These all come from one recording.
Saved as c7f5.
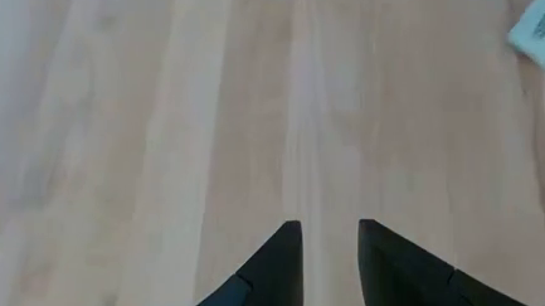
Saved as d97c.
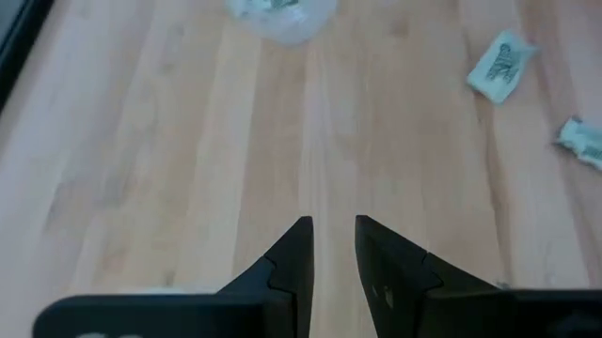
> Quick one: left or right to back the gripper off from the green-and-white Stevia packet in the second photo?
left
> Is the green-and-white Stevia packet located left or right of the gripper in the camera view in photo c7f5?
right
